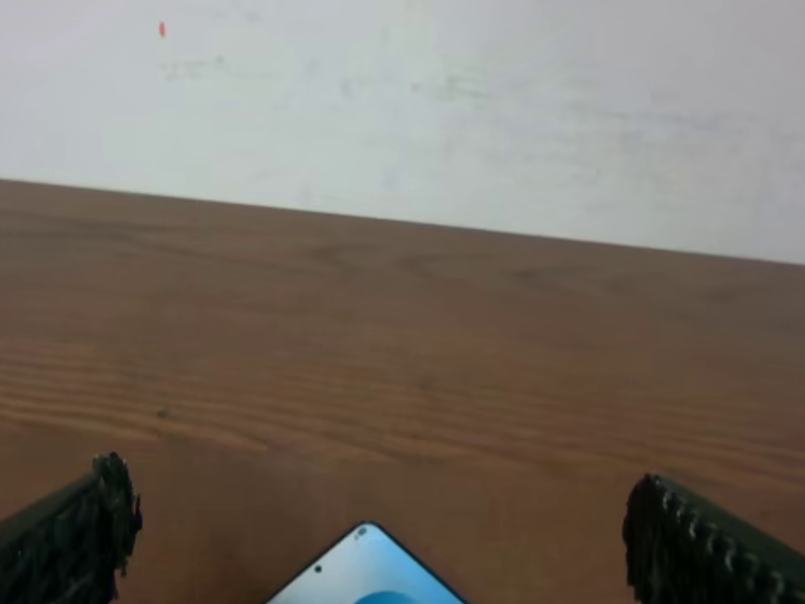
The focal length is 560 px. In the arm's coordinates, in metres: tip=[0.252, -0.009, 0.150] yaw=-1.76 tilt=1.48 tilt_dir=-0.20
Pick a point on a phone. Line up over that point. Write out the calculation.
Phone: at (367, 580)
Where the gripper would land: below the image
Gap right in the image ≈ 0.013 m
Gap up in the image ≈ 0.083 m
Image right, in the arm's axes = (cos(yaw), sin(yaw)) = (cos(-1.76), sin(-1.76)) = (-0.188, -0.982)
Image up, in the arm's axes = (-sin(yaw), cos(yaw)) = (0.982, -0.188)
Move = gap right × image right + gap up × image up = 0.013 × (-0.188, -0.982) + 0.083 × (0.982, -0.188) = (0.079, -0.028) m
New position = tip + move = (0.252, -0.009) + (0.079, -0.028) = (0.331, -0.037) m
Length of the move = √(0.079² + (-0.028)²) = 0.084 m
Lined up before moving (within 0.02 m)? 0.084 ≥ 0.02, so no
